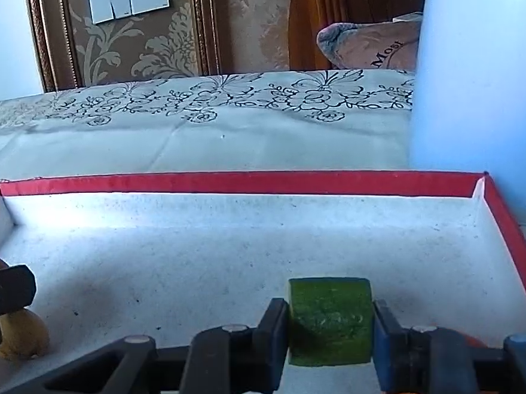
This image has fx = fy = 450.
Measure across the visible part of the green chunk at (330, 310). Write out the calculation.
Actual size ~ 2.7 cm
Edge pixels: (330, 277), (330, 365)
Apparent size = 365 - 277 = 88 px
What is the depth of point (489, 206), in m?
0.22
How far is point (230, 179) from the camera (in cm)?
24.1
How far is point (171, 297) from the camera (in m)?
0.20
